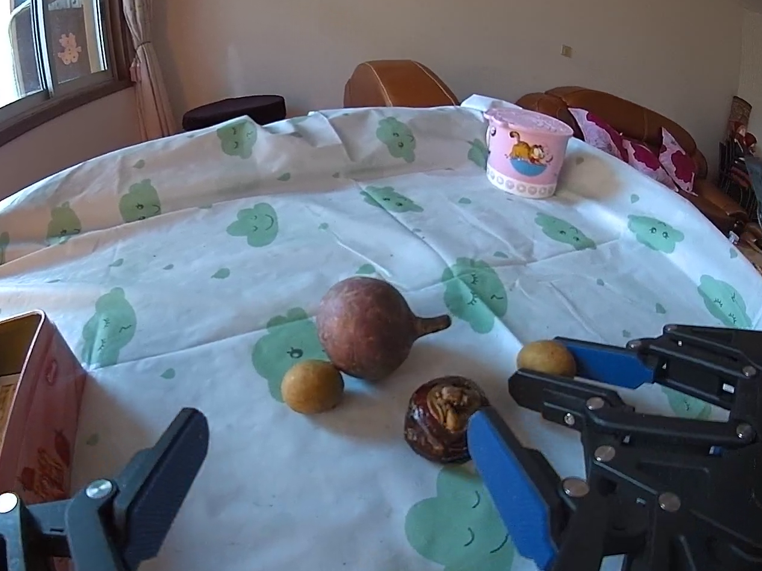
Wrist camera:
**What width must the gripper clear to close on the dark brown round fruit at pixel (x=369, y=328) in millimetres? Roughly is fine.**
approximately 44 millimeters

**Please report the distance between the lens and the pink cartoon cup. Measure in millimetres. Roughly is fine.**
approximately 304 millimeters

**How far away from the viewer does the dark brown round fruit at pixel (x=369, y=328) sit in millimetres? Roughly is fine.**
approximately 149 millimeters

